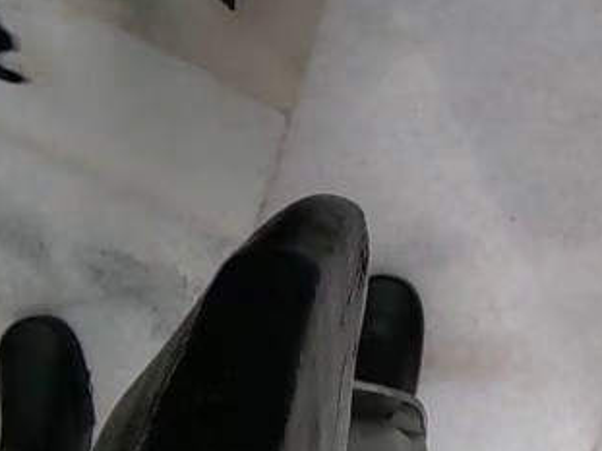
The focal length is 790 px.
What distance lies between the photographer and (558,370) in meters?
0.615

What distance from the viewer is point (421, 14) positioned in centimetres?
61.0

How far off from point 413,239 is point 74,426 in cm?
29.3

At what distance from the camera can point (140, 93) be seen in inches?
25.53

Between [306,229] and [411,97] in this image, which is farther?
[411,97]

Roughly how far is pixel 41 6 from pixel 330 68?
23.6 centimetres

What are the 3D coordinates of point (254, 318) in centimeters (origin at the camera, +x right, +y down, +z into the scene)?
(-0.4, 0.8, 6.8)

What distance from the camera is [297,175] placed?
2.085 ft

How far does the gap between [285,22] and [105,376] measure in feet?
1.051

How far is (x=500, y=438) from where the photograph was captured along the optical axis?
2.059 ft

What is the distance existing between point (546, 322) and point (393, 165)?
176 mm

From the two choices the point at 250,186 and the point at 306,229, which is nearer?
the point at 306,229

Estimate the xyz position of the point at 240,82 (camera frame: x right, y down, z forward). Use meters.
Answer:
(-0.046, -0.115, 0.635)

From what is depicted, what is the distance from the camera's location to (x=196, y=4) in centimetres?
63.6

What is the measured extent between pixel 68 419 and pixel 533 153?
0.410 metres

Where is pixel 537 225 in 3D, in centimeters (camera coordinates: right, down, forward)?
(18.9, 0.0, 60.8)

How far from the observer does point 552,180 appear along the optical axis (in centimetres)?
60.3

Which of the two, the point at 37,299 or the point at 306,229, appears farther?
the point at 37,299

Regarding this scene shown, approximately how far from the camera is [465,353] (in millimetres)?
626

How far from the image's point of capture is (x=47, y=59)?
657 millimetres

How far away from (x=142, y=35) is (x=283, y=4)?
0.116 meters
